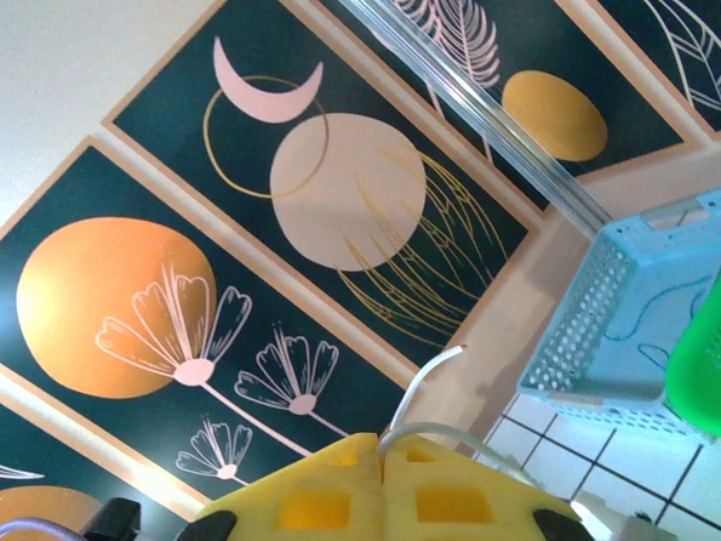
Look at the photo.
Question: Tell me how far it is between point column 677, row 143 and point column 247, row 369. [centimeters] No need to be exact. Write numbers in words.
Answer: Sixty-seven centimetres.

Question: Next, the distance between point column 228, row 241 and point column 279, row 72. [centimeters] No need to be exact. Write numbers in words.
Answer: Twenty-seven centimetres.

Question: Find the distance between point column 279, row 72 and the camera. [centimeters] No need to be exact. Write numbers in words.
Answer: Seventy-four centimetres.

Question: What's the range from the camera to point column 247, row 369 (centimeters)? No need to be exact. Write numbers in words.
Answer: Seventy-three centimetres.

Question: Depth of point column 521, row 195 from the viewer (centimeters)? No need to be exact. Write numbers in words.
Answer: Eighty-three centimetres.

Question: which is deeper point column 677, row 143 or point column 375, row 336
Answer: Point column 375, row 336.

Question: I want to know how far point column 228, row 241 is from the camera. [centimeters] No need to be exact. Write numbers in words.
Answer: Seventy-two centimetres.

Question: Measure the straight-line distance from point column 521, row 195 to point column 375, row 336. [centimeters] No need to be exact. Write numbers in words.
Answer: Thirty-six centimetres.

